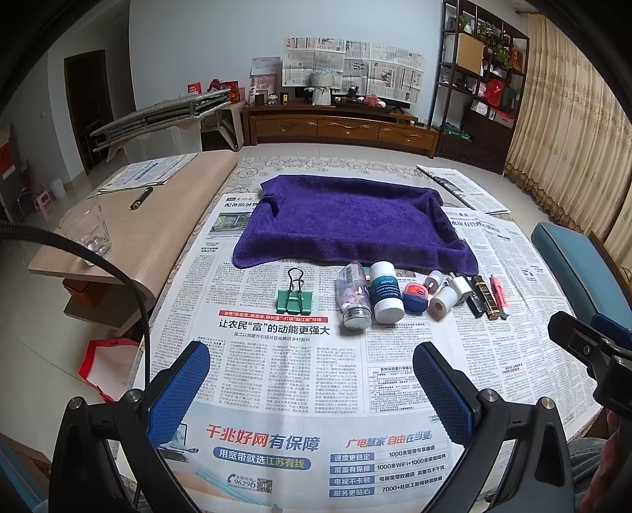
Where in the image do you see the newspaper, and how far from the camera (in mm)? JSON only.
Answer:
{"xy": [276, 355], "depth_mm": 249}

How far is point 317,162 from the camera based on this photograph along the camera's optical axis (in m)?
0.620

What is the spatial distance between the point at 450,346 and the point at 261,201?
1.157 feet

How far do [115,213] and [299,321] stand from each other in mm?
436

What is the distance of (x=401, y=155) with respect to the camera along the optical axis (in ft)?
6.273

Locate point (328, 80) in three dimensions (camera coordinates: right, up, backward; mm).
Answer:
(135, 1649, -1572)

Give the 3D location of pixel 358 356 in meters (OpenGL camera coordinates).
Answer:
(0.051, -0.089, -0.251)

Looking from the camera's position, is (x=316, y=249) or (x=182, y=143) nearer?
(x=316, y=249)

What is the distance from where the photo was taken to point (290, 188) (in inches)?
18.40

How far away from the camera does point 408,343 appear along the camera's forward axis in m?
0.261

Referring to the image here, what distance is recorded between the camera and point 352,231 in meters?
0.393

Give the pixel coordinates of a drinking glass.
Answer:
(87, 230)

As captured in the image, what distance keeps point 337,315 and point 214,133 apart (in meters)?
2.248

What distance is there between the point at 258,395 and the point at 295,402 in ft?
0.124

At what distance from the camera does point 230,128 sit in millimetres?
1766

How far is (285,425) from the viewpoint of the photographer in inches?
7.79

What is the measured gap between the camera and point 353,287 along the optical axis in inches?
10.95

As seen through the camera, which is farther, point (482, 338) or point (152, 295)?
point (152, 295)
